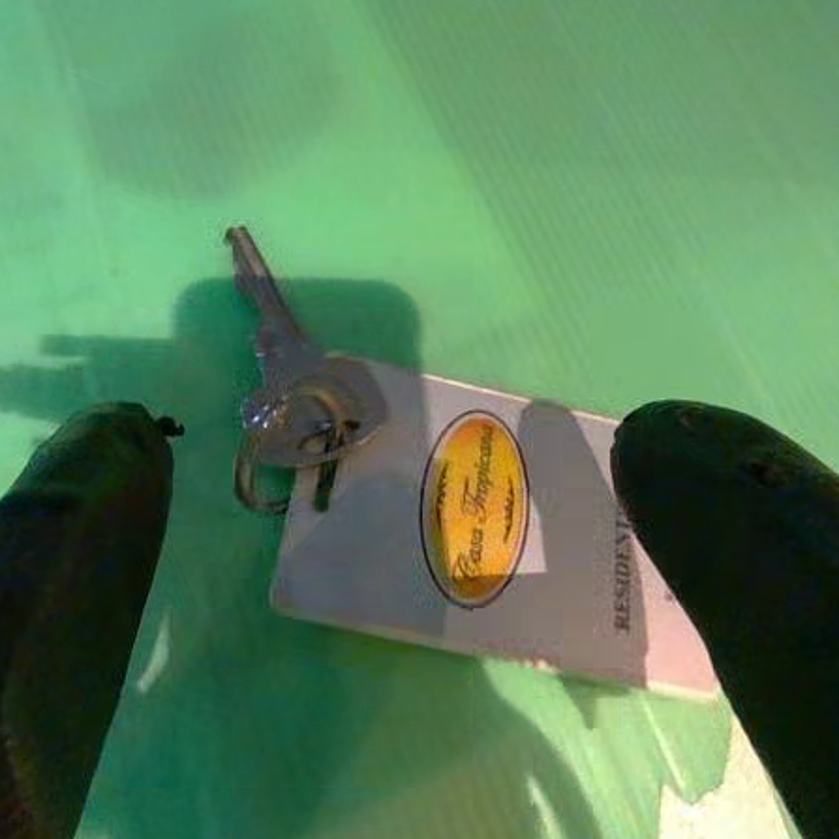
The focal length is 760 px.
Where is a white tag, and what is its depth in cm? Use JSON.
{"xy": [502, 532], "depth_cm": 12.5}
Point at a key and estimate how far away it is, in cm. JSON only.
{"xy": [280, 351], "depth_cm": 13.4}
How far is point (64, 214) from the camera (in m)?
0.14
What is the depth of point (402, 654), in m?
0.12
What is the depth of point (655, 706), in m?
0.12
